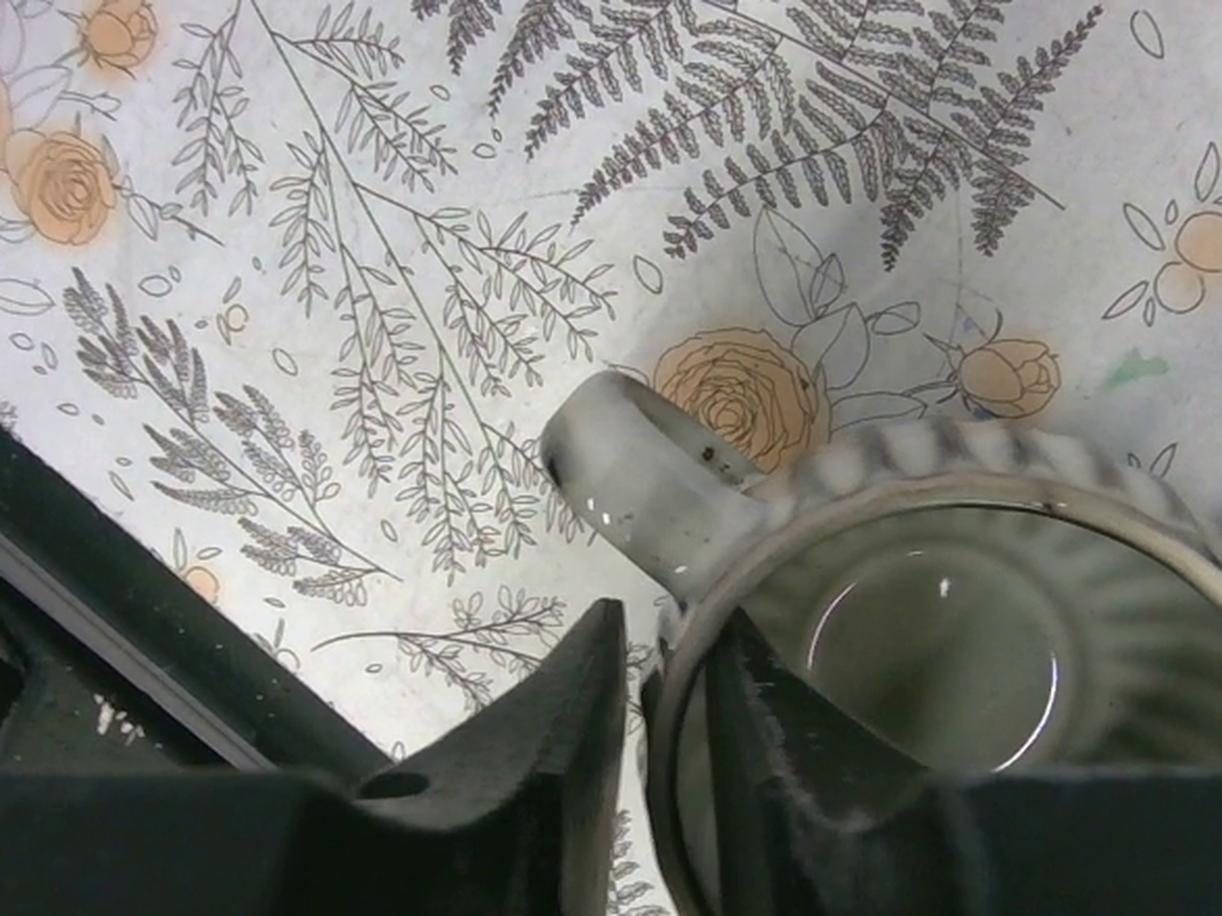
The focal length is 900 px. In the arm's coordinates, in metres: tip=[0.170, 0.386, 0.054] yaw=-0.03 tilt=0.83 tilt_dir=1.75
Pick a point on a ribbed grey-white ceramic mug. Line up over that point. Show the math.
Ribbed grey-white ceramic mug: at (987, 581)
Going straight down, the gripper lands at: (715, 578)
Gap right in the picture ≈ 0.056 m
Gap up in the picture ≈ 0.002 m
Picture right, in the arm's axes = (cos(yaw), sin(yaw)) = (cos(-0.03), sin(-0.03)) = (1.000, -0.030)
Picture up, in the arm's axes = (-sin(yaw), cos(yaw)) = (0.030, 1.000)
Move = gap right × picture right + gap up × picture up = 0.056 × (1.000, -0.030) + 0.002 × (0.030, 1.000) = (0.056, 0.000) m
Target = tip + move = (0.170, 0.386) + (0.056, 0.000) = (0.226, 0.386) m
Length of the move = √(0.056² + 0.000²) = 0.056 m
Already lined up (within 0.02 m)? 0.056 ≥ 0.02, so no
